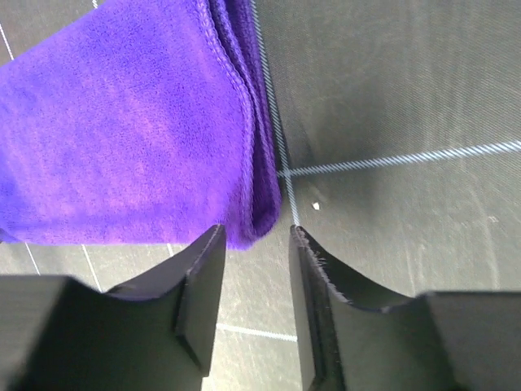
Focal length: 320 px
Determine if the end effector, advanced 0.05 m along its pointing direction, would still be short of the purple towel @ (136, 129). Reply YES or NO. Answer: YES
left or right to line up w/ the purple towel? Answer: left
